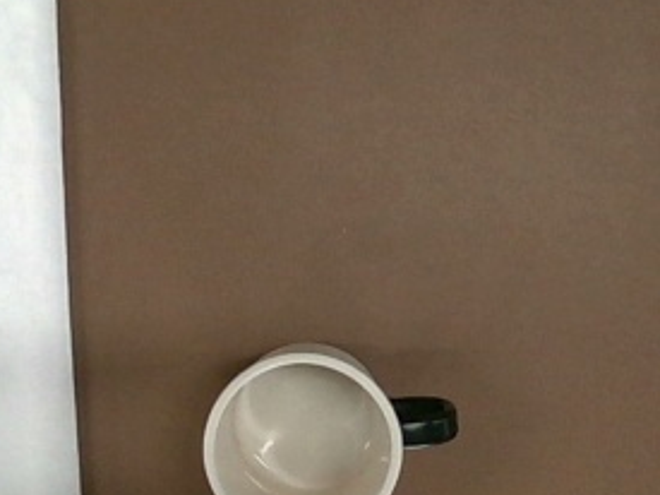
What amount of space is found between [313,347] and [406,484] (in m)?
0.104

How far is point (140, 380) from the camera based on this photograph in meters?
0.527

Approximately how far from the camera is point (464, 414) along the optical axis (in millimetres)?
524

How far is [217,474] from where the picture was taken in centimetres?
45.1

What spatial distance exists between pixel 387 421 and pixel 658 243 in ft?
0.639

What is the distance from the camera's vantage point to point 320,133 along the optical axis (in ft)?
1.723

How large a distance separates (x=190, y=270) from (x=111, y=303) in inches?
1.92

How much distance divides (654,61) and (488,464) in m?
0.244

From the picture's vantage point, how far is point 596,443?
52.3 centimetres

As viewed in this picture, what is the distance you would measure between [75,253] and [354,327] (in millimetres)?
161

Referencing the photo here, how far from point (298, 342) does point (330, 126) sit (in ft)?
0.398

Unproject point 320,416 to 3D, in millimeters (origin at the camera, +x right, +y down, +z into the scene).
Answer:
(-5, 97, 522)

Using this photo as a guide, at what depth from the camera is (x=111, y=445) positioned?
527mm

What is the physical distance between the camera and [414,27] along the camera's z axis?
0.524m

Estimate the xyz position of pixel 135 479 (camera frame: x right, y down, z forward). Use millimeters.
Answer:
(-112, 134, 527)

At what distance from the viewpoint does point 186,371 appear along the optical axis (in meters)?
0.527

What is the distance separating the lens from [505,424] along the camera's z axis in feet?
1.719

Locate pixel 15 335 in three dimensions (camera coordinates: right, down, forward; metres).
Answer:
(-0.177, 0.050, 0.526)
